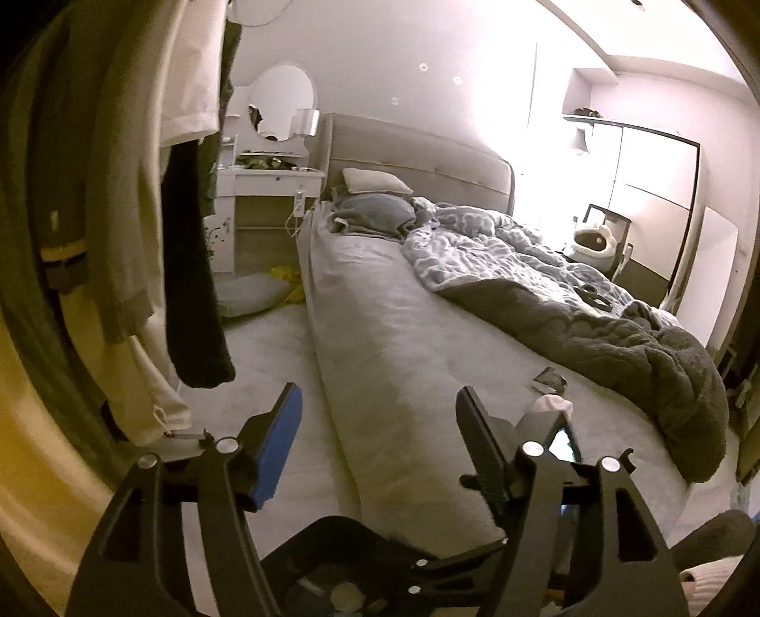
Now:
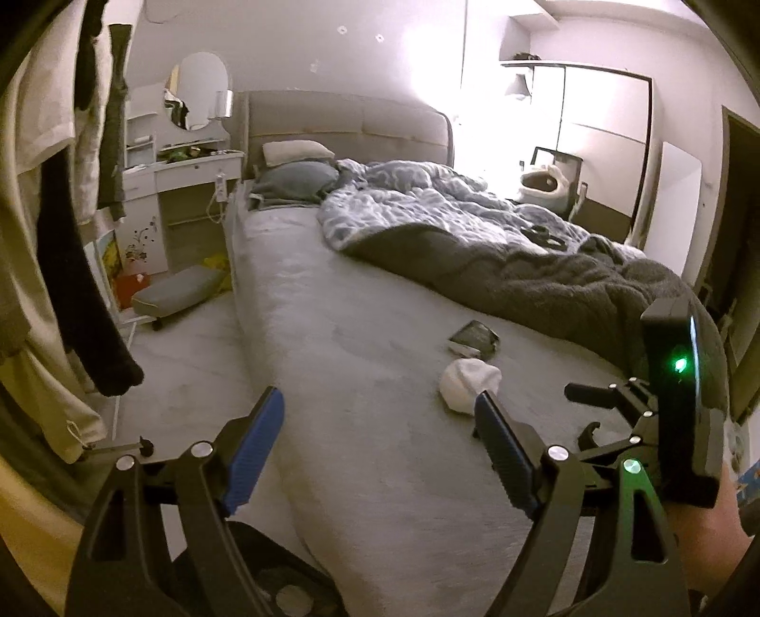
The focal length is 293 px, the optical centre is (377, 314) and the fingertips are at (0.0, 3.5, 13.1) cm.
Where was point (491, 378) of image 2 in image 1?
[568, 410]
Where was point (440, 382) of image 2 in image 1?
[531, 410]
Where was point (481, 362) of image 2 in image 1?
[561, 398]
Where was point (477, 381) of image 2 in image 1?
[560, 411]
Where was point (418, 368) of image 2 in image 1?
[512, 398]
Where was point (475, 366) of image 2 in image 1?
[559, 400]
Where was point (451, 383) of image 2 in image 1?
[543, 411]
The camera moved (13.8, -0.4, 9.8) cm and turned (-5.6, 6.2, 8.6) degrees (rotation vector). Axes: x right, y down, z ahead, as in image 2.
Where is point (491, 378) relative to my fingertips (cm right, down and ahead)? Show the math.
In image 1: (568, 410)
Lens distortion: too large to triangulate
Depth by eye ≈ 29.3 cm
Right of the camera ≈ 12.3 cm
Down from the camera ≈ 7.0 cm
Offset = (right, down, depth) − fingertips = (12.3, 7.0, 29.3) − (0.0, 3.5, 13.1) = (12.3, 3.5, 16.2) cm
Between the fingers? no
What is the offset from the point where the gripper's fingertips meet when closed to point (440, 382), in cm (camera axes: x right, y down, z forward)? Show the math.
In image 1: (531, 410)
Lens distortion: too large to triangulate
Depth by eye ≈ 31.6 cm
Right of the camera ≈ 7.0 cm
Down from the camera ≈ 7.7 cm
Offset = (right, down, depth) − fingertips = (7.0, 7.7, 31.6) − (0.0, 3.5, 13.1) = (7.0, 4.2, 18.5) cm
Between the fingers? no
